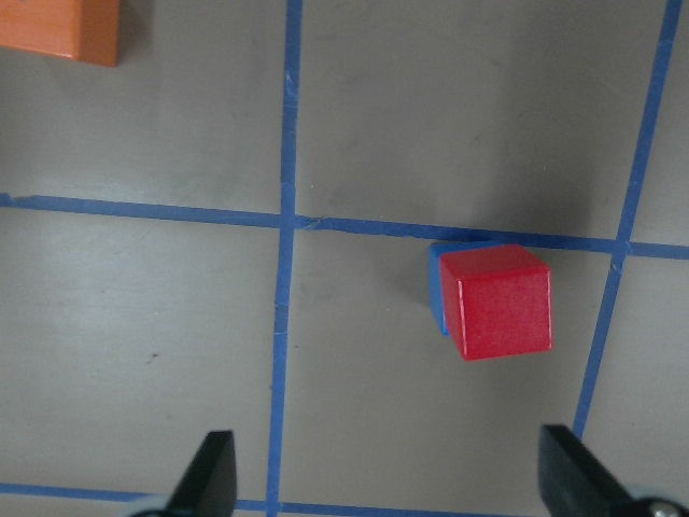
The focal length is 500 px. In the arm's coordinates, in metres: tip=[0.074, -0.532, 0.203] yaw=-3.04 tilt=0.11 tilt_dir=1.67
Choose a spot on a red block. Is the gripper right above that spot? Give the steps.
Red block: at (496, 288)
Where the gripper would land: (364, 282)
Error right in the image: about 0.066 m
Error up in the image: about 0.020 m
Image right, in the arm's axes = (cos(yaw), sin(yaw)) = (cos(-3.04), sin(-3.04)) = (-0.995, -0.101)
Image up, in the arm's axes = (-sin(yaw), cos(yaw)) = (0.101, -0.995)
Move = error right * image right + error up * image up = 0.066 * (-0.995, -0.101) + 0.020 * (0.101, -0.995) = (-0.064, -0.027) m
New position = tip + move = (0.074, -0.532) + (-0.064, -0.027) = (0.010, -0.559) m
Length of the move = sqrt((-0.064)^2 + (-0.027)^2) = 0.069 m
Lined up (within 0.02 m)? 0.069 >= 0.02, so no
